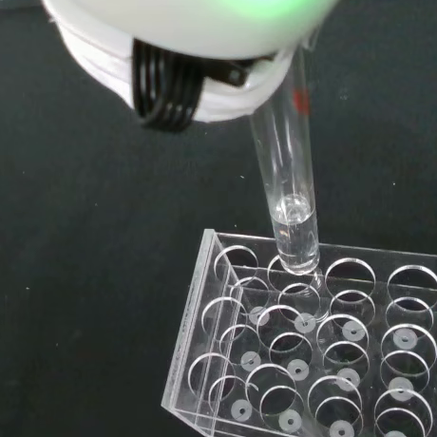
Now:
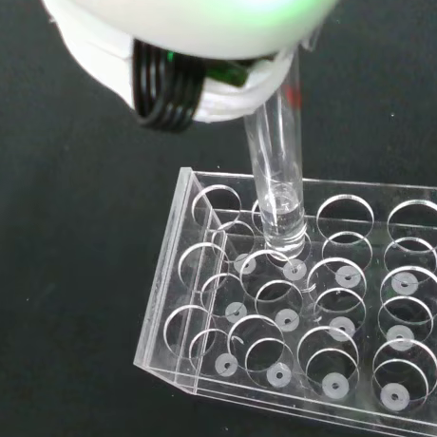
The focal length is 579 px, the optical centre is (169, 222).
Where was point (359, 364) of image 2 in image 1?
[362, 411]
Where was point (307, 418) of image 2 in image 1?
out of view
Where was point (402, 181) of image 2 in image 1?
[400, 249]
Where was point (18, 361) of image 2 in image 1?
[48, 401]
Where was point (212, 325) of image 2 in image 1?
[230, 372]
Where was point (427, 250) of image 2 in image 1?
[423, 309]
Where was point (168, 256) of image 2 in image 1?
[193, 307]
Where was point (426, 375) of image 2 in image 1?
[423, 424]
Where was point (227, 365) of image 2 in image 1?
[242, 410]
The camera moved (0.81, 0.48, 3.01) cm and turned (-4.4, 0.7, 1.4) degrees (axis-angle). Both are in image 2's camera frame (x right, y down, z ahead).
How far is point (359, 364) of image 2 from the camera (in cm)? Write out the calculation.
Match in image 1: (362, 411)
Lens distortion: small
Corrected for the turn = (362, 411) rotated by (4.4, -0.7, -1.4) degrees = (354, 358)
Parallax in y = 358 − 364 = -6 px, too small to triangulate
Depth ≈ 24.4 cm
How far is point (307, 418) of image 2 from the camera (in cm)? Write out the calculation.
Match in image 1: out of view, so can't triangulate
Depth ≈ 24.4 cm
